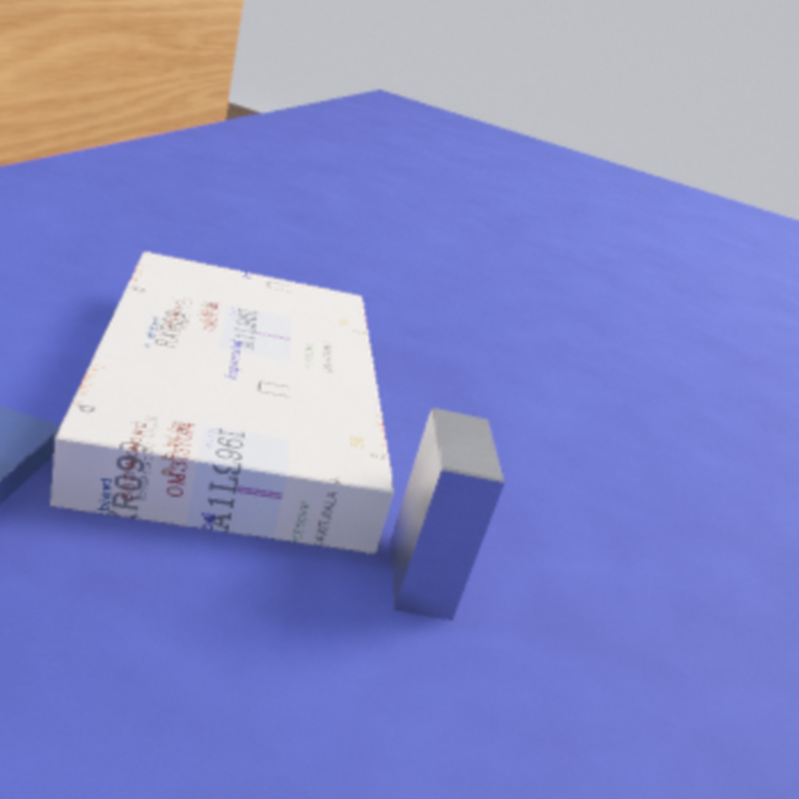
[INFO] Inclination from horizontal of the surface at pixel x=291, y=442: 0°
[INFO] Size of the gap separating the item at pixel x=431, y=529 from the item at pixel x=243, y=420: 0.3 inches
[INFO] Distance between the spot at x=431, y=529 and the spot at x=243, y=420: 4.0 inches
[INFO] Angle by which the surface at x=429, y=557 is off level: 90°
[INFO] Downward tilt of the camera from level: 26°
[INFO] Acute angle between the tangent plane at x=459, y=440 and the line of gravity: 90°
